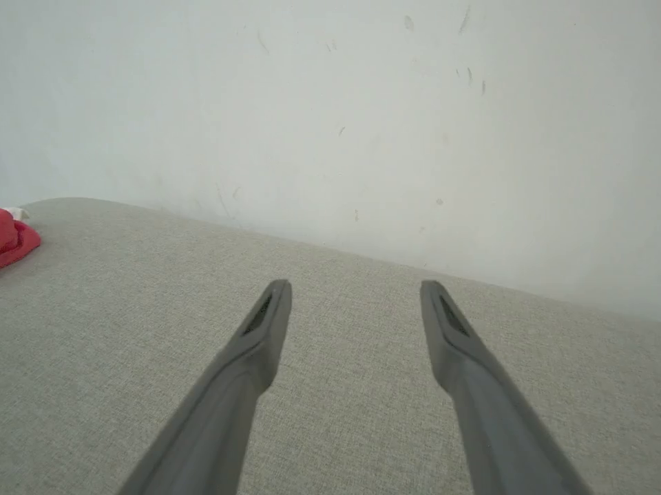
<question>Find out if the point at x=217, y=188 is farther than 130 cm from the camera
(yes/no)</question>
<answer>No</answer>
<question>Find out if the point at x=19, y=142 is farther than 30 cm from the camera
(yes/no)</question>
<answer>Yes</answer>
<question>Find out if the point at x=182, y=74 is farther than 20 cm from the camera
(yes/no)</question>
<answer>Yes</answer>
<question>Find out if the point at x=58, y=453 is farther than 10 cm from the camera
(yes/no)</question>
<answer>Yes</answer>
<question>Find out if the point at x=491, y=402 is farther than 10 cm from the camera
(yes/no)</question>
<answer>No</answer>
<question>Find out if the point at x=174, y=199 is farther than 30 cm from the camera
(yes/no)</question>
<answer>Yes</answer>
